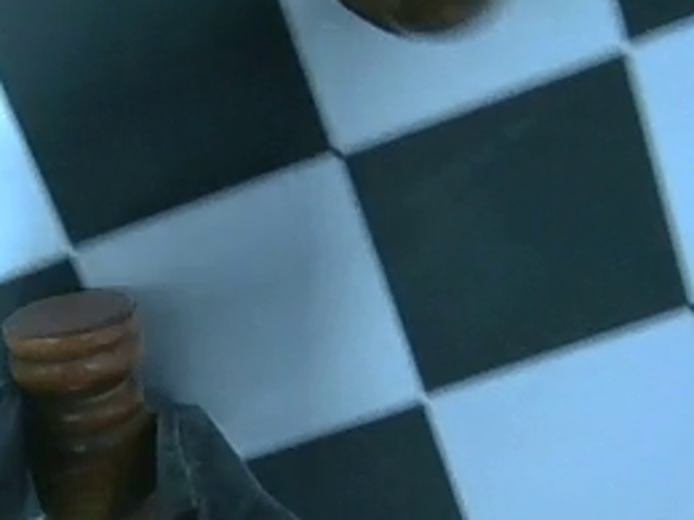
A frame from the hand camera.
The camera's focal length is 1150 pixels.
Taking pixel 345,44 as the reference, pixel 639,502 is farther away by 2.6 cm.
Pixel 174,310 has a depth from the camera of 14.7 cm.
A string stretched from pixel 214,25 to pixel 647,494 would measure 8.6 cm.
